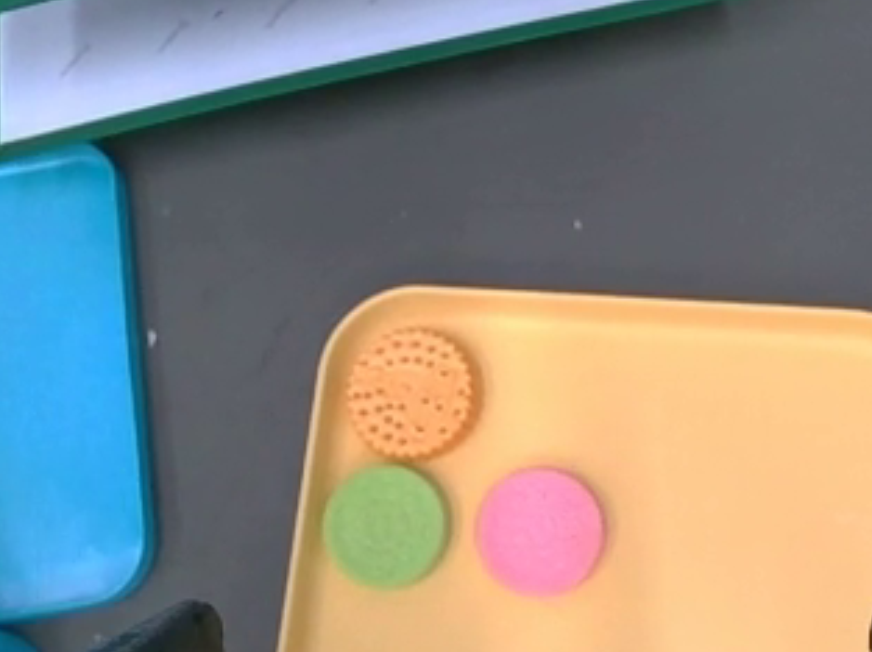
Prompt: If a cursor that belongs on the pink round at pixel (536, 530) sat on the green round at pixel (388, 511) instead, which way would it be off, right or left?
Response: left

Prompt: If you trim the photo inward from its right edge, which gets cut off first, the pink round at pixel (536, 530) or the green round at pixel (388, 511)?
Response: the pink round

